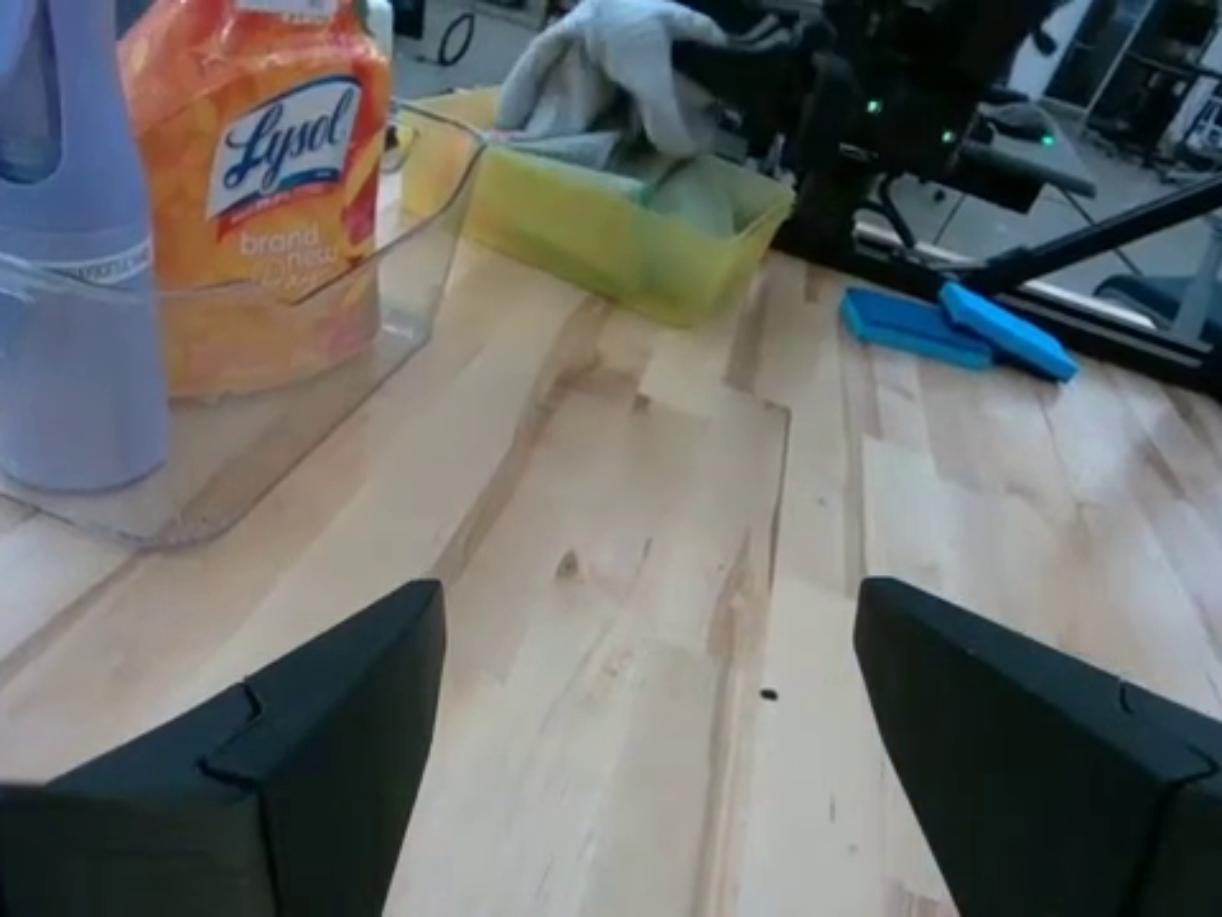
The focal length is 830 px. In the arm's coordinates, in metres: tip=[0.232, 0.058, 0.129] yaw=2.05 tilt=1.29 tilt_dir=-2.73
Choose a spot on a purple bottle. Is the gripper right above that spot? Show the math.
Purple bottle: at (47, 177)
Going straight down, the gripper lands: below the image
Error right in the image ≈ -0.162 m
Error up in the image ≈ 0.162 m
Image right, in the arm's axes = (cos(yaw), sin(yaw)) = (cos(2.05), sin(2.05)) = (-0.461, 0.887)
Image up, in the arm's axes = (-sin(yaw), cos(yaw)) = (-0.887, -0.461)
Move = error right · image right + error up · image up = -0.162 · (-0.461, 0.887) + 0.162 · (-0.887, -0.461) = (-0.069, -0.218) m
Goal = tip + move = (0.232, 0.058) + (-0.069, -0.218) = (0.163, -0.160) m
Distance to move = √((-0.069)² + (-0.218)²) = 0.229 m
Lined up (within 0.02 m)? 0.229 ≥ 0.02, so no
